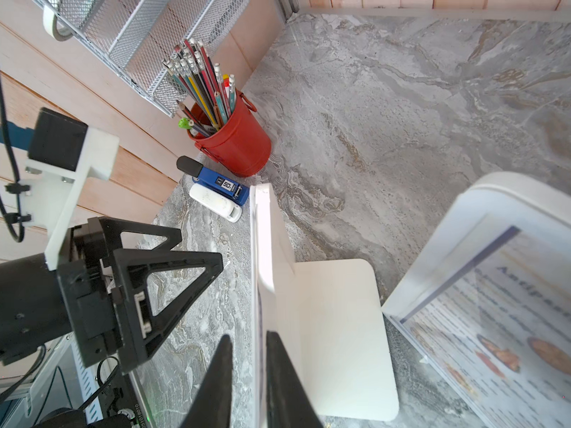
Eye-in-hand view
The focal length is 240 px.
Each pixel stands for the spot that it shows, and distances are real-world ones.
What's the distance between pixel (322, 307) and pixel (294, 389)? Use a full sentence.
A straight line from pixel (322, 307) to pixel (294, 389) would be 10.1in long.

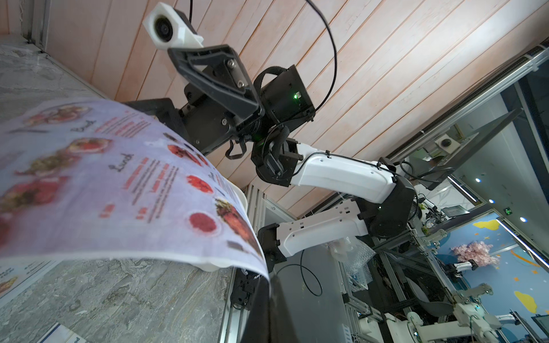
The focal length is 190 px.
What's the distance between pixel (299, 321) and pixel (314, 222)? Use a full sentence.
A straight line from pixel (299, 321) to pixel (314, 222) would be 12.4in long.

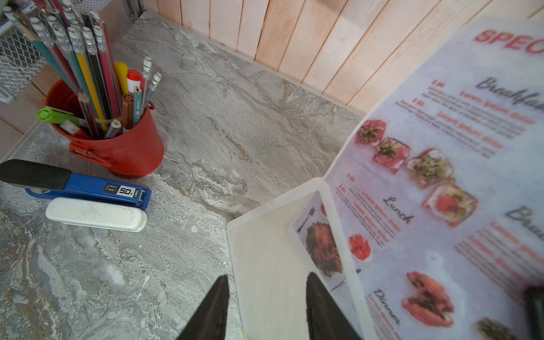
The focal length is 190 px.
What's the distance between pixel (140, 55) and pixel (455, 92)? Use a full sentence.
A straight line from pixel (140, 55) to pixel (455, 92) would be 19.1in long.

